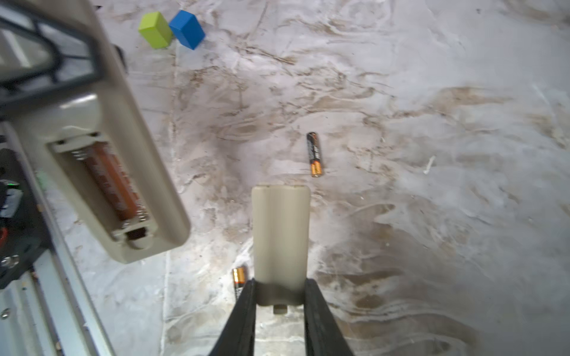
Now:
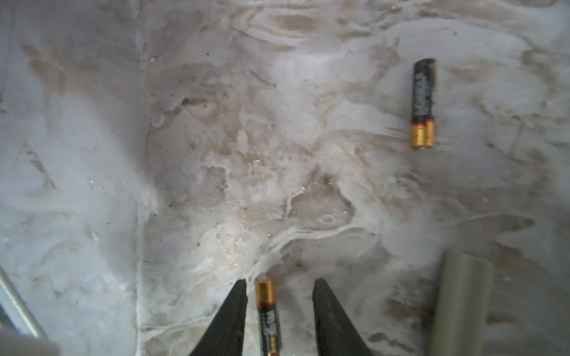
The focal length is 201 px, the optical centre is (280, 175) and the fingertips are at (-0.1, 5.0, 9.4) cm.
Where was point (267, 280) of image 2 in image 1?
[238, 268]
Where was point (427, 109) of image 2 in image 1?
[313, 156]
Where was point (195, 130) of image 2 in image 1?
[199, 190]
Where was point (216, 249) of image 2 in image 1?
[211, 257]
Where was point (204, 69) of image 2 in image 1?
[203, 159]
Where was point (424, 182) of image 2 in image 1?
[325, 195]
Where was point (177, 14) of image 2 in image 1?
[191, 136]
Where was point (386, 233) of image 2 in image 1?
[308, 229]
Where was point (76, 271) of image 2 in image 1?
[130, 286]
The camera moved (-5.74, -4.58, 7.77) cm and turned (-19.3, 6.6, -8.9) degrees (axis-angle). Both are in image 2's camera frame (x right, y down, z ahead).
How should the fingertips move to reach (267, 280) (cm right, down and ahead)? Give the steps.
Same point in image 1: (238, 268)
Lens distortion: small
Corrected for the turn = (238, 268) rotated by (19.3, -6.6, 8.9) degrees = (210, 188)
Parallax in y = 188 - 280 = -92 px
Pixels from centre = 188 - 175 = 13 px
Depth = (focal length * move down - pixels from centre * move ahead) / parallax = (201 * (-4.58) - 13 * 7.77) / (-92) = (-920.58 - 101.01) / (-92) = -1021.59 / (-92) = 11.1 cm
Right of the camera: about -0.7 cm
Down from the camera: about 5.5 cm
From the fingertips = (right, down, depth) - fingertips = (-0.7, 5.5, 11.1) - (-0.1, 5.0, 9.4) = (-0.6, 0.5, 1.7) cm
Would closing now pinch that exact spot? maybe
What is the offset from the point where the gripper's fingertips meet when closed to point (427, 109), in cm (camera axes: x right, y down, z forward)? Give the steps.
Same point in image 1: (313, 156)
Lens distortion: small
Corrected for the turn = (313, 156) rotated by (19.3, -6.6, 8.9) degrees = (300, 88)
Parallax in x = 300 - 427 = -127 px
Pixels from centre = 300 - 280 = 20 px
Depth = (focal length * move right - pixels from centre * move ahead) / parallax = (201 * (-5.74) - 20 * 7.77) / (-127) = (-1153.74 - 155.4) / (-127) = -1309.14 / (-127) = 10.3 cm
Right of the camera: about 7.6 cm
Down from the camera: about -3.1 cm
From the fingertips = (right, down, depth) - fingertips = (7.6, -3.1, 10.3) - (-0.1, 5.0, 9.4) = (7.7, -8.1, 0.9) cm
Would closing now pinch that exact spot? no
